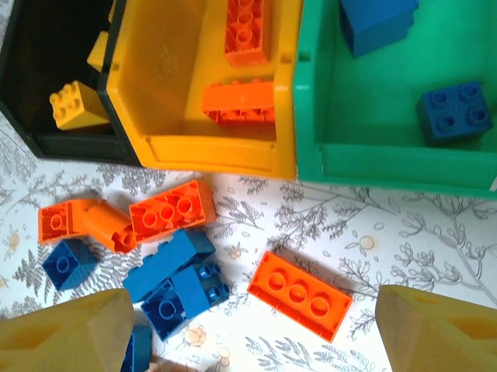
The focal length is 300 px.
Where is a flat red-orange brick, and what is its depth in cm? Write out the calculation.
Pixel: (300, 294)
Opposite edges: (254, 272), (342, 320)
Span in pixels = √((342 - 254)² + (320 - 272)²) = 100 px
Real span ≈ 6.4 cm
Distance = focal length × real span / span in pixels = 300 × 6.4 / 100 = 19.2 cm
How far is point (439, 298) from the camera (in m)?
0.08
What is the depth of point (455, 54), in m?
0.20
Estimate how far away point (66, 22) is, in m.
0.28
